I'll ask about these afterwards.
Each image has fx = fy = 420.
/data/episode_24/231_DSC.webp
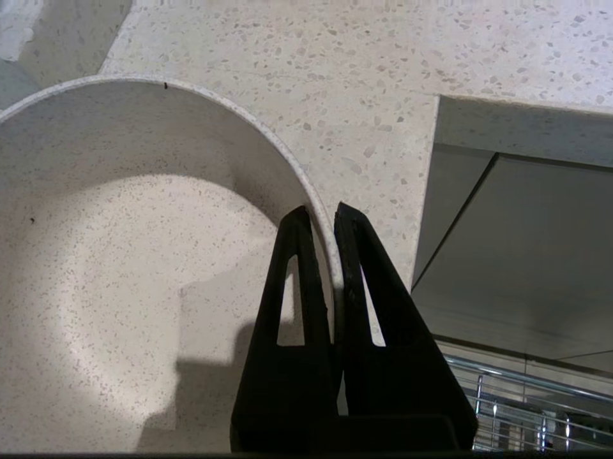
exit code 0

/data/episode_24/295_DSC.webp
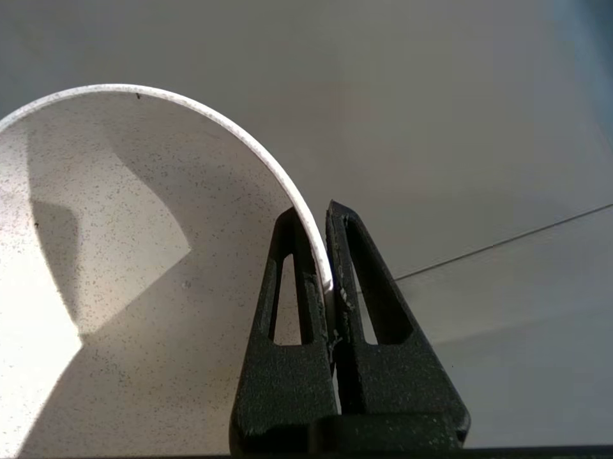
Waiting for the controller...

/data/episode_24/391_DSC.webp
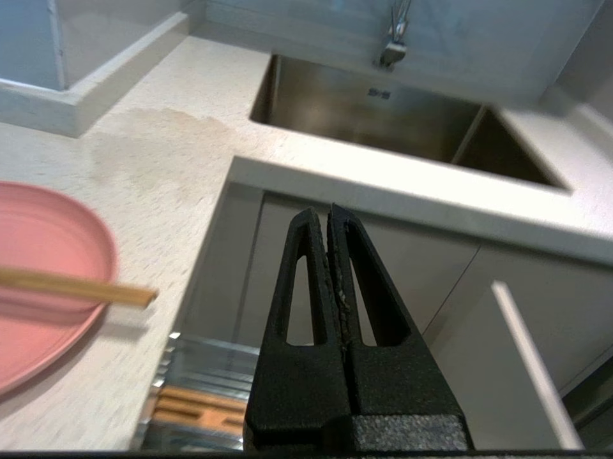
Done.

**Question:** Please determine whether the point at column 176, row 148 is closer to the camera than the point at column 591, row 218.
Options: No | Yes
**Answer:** Yes

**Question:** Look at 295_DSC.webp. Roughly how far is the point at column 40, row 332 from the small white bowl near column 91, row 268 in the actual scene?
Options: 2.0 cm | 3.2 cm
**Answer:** 3.2 cm

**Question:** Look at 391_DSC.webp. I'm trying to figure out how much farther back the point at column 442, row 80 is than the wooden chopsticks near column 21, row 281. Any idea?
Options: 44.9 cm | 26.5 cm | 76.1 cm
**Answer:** 76.1 cm

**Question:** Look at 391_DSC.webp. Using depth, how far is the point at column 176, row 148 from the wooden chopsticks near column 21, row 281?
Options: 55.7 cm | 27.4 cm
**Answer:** 27.4 cm

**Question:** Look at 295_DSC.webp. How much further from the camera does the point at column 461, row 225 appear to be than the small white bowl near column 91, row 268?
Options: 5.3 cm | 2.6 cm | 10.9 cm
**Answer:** 10.9 cm

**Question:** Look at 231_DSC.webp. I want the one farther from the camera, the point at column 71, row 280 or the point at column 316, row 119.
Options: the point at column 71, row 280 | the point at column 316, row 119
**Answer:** the point at column 316, row 119

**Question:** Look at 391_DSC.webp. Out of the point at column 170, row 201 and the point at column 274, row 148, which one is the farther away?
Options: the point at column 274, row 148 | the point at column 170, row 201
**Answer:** the point at column 274, row 148

